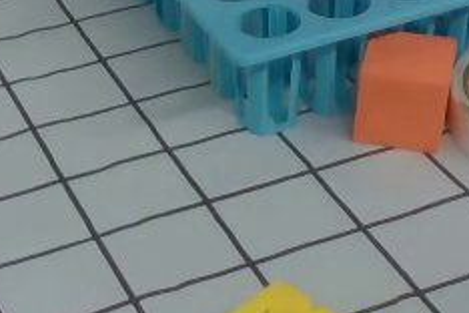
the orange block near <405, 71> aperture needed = 3.6 cm.
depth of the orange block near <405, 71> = 49.7 cm.
